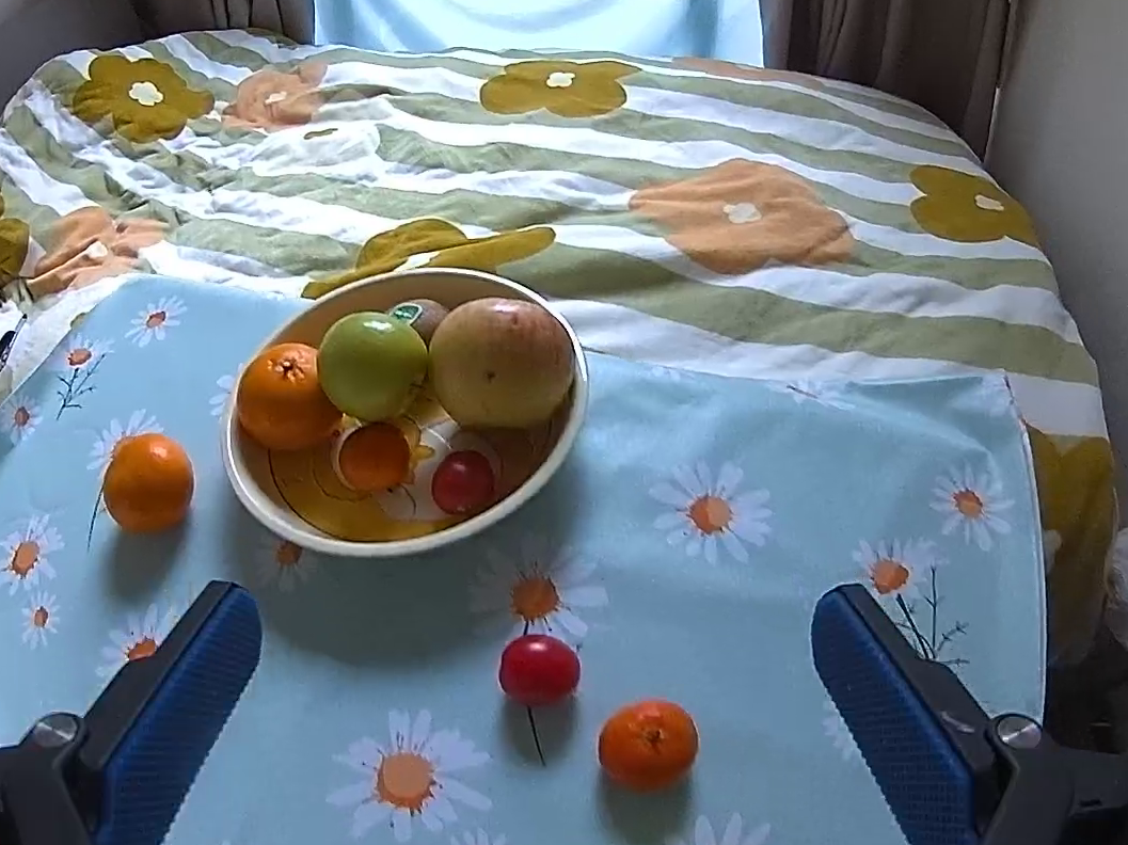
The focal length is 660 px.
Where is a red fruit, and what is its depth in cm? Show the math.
Position in the image: (539, 666)
Opposite edges: (498, 671), (580, 671)
Size in pixels = 580 − 498 = 82 px
Actual size ≈ 3.3 cm
Depth = focal length × actual size ÷ size in pixels = 660 × 3.3 ÷ 82 = 26.6 cm
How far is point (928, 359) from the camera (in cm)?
58.3
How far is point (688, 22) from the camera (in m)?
1.31
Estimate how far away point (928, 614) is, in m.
0.27
